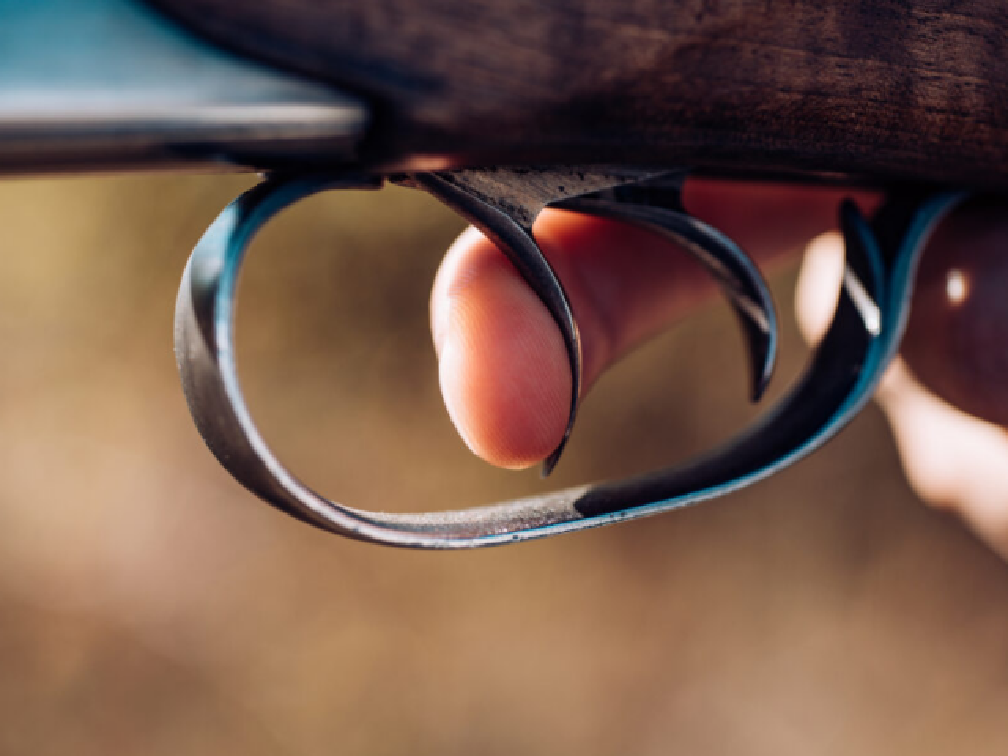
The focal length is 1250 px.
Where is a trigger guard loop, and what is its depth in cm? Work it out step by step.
Position in the image: (541, 511)
Edges: (188, 391), (874, 385)
Size in pixels = √((874 − 188)² + (391 − 385)²) = 686 px
True size ≈ 6.6 cm
Distance = focal length × true size ÷ size in pixels = 1250 × 6.6 ÷ 686 = 12.0 cm
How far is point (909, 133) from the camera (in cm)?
12.2
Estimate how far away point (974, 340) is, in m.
0.158
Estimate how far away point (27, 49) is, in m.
0.091
